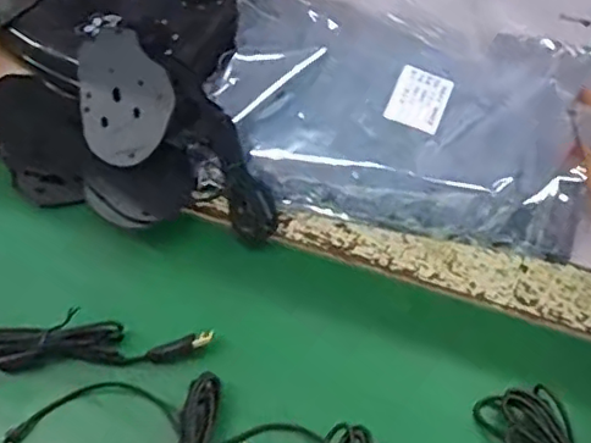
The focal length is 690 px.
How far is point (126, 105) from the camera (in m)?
0.513
